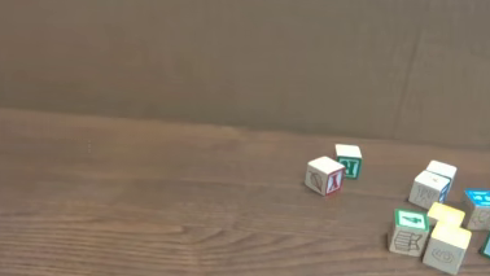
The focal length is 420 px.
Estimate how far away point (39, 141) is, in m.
0.533
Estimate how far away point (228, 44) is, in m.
0.574
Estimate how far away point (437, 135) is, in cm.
61.3
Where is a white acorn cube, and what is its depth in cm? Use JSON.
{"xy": [324, 170], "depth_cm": 46.0}
